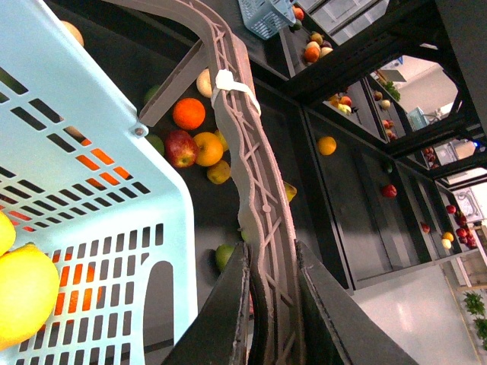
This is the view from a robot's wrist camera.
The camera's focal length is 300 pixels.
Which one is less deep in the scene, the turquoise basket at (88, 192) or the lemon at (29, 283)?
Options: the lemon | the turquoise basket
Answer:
the lemon
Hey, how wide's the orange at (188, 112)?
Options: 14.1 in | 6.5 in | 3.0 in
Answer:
3.0 in
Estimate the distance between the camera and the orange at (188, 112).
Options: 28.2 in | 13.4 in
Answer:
28.2 in
